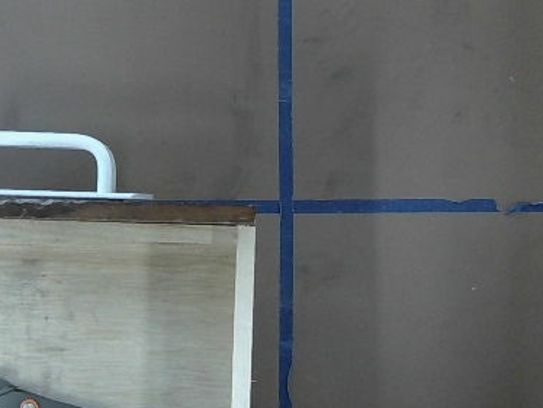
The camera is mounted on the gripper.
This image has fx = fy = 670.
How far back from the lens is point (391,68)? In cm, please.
Around 48.3cm.
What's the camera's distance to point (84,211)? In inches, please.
Around 12.6in.
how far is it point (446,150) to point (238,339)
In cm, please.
Around 22.9cm.
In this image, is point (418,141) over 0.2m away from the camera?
Yes.
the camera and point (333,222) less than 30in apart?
Yes.
